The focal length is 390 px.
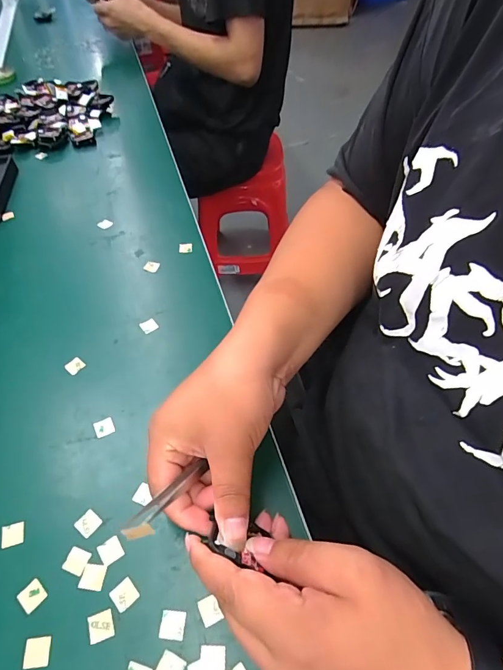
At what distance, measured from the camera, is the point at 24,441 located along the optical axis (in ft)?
1.063

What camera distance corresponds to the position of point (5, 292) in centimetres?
43.2

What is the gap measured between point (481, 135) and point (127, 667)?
0.370 metres

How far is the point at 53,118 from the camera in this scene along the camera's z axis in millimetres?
675

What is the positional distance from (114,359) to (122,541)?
16.8cm

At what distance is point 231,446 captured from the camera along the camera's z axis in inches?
9.59

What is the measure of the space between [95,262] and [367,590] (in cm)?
42.6

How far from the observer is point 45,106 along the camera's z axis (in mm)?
693

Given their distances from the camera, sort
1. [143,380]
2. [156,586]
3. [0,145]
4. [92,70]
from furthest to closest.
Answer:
[92,70], [0,145], [143,380], [156,586]

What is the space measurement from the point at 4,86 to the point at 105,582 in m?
0.987

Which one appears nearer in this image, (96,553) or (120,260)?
(96,553)

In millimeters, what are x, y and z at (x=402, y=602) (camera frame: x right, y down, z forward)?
(75, 135, 195)

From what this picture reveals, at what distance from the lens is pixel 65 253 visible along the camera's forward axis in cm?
47.4

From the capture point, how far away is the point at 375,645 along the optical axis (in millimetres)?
179

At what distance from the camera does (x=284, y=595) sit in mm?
195

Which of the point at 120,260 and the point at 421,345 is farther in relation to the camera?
the point at 120,260

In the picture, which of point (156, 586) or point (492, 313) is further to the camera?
point (156, 586)

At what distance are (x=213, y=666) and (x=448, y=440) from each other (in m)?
0.205

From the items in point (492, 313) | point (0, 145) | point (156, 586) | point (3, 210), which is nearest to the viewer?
point (492, 313)

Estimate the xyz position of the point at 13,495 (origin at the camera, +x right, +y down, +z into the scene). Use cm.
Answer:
(-19.0, 12.9, 29.4)

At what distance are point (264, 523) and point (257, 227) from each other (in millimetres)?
1551

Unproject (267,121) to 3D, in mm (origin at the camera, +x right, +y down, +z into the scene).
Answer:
(35, -551, 1054)

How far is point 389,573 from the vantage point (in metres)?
0.205
